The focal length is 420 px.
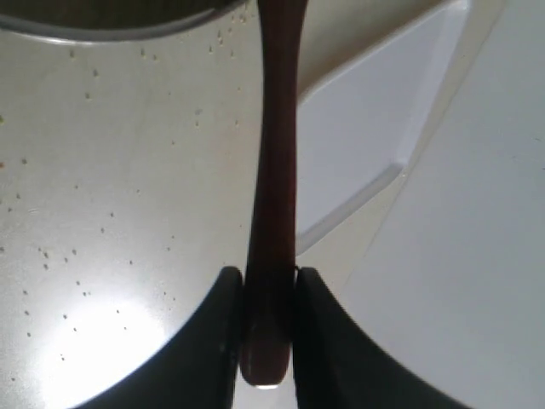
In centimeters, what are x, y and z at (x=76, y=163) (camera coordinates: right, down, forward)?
(-9.1, -1.1, 19.8)

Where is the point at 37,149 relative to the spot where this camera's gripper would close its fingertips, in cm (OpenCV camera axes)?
(-9.9, -4.8, 5.9)

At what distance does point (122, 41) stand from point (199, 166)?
0.546 ft

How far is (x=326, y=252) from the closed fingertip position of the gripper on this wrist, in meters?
0.479

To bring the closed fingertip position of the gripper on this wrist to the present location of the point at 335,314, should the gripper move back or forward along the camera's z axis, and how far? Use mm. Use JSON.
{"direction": "back", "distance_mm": 30}

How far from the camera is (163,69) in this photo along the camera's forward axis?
19.5 cm

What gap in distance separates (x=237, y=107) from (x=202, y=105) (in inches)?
1.06

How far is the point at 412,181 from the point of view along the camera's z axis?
60.6 centimetres

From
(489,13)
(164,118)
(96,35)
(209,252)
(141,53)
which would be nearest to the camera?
(96,35)

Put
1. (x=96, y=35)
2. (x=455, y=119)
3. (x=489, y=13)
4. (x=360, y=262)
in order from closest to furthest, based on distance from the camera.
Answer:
1. (x=96, y=35)
2. (x=489, y=13)
3. (x=455, y=119)
4. (x=360, y=262)

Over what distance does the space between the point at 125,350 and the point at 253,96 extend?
25.7 cm

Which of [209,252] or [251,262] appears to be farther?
[209,252]

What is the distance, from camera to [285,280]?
0.107 m

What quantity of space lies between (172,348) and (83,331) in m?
0.262

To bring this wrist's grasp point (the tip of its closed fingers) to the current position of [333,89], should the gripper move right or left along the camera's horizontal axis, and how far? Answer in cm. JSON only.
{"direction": "right", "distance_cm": 4.6}

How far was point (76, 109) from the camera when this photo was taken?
0.588 feet

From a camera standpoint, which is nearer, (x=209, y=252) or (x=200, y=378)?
(x=200, y=378)

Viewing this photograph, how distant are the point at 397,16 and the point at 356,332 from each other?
270 mm

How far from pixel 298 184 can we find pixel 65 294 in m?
0.200

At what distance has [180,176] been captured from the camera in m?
0.257

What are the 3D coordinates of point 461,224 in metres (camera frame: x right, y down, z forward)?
(0.257, 0.050, 0.568)

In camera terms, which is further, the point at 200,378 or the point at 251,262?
the point at 251,262

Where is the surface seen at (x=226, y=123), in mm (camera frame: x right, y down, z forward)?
(-26, -38, 252)

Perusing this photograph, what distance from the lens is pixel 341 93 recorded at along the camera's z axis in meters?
0.315

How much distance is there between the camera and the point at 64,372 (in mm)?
324

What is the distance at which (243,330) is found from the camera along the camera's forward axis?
106mm

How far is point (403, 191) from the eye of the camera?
0.630 m
